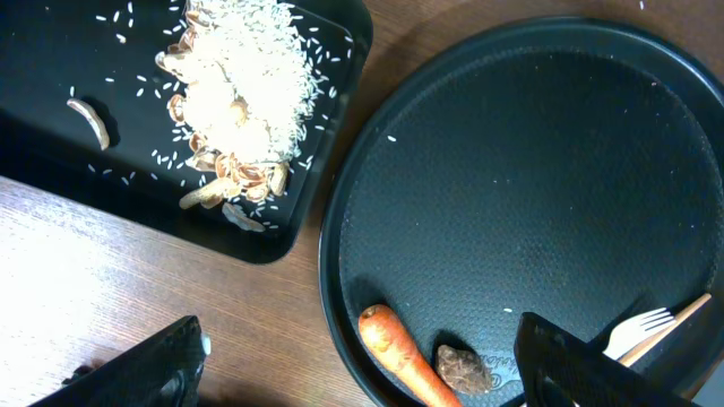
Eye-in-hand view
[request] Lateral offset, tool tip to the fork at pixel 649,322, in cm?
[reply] right 25.4 cm
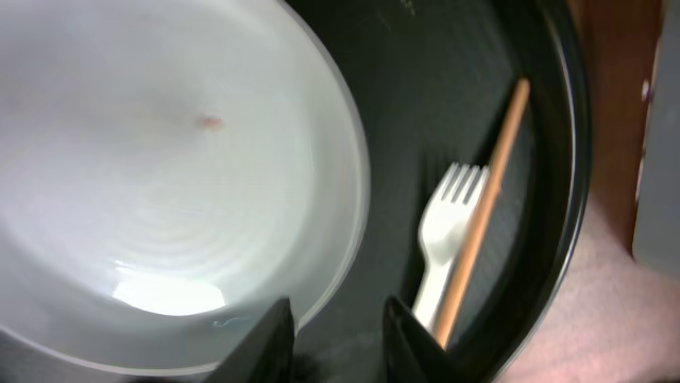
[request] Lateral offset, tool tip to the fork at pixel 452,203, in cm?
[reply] right 5.9 cm
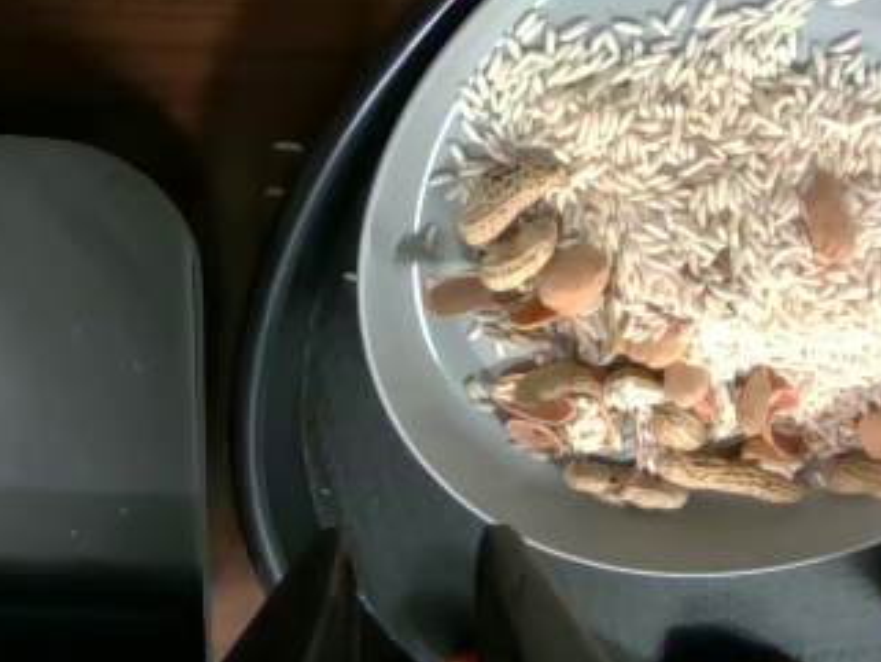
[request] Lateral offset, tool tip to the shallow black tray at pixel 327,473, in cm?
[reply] left 2.7 cm
